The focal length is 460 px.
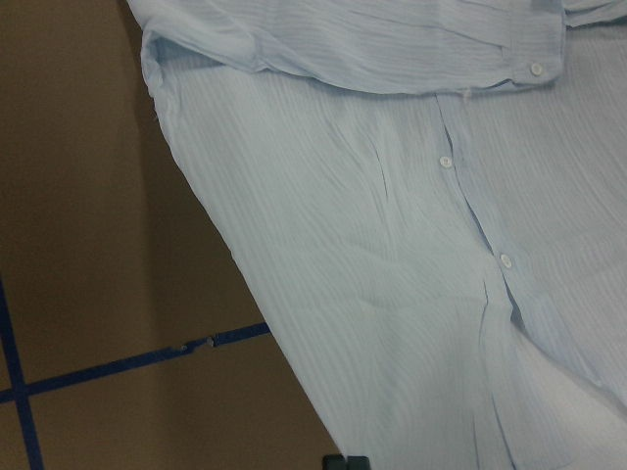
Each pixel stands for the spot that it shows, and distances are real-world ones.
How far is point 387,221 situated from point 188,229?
0.170 meters

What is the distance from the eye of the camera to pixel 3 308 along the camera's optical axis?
0.356m

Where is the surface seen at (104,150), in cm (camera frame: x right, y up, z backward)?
(-17.6, 7.3, -38.2)

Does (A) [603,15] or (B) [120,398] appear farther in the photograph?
(A) [603,15]

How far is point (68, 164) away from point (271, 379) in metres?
0.248

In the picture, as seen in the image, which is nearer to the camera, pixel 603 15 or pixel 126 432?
pixel 126 432

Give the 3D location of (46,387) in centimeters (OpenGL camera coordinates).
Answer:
(-21.2, -11.9, -36.0)

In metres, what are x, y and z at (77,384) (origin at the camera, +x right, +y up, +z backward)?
(-0.189, -0.118, -0.364)

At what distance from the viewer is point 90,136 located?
0.381m

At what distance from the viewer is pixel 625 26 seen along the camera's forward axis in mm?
450

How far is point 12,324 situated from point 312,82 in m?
0.302

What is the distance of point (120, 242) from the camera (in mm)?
380

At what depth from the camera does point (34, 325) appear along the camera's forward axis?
36.1cm

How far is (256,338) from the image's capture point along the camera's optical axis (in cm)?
39.1

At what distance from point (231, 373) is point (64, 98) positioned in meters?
0.270

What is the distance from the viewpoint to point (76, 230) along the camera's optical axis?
37.4 centimetres

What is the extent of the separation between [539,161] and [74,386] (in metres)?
0.434

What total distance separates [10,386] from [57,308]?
67 millimetres

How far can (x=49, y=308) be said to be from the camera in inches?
14.37

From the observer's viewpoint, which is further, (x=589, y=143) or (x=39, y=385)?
(x=589, y=143)

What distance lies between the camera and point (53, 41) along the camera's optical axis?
1.248ft
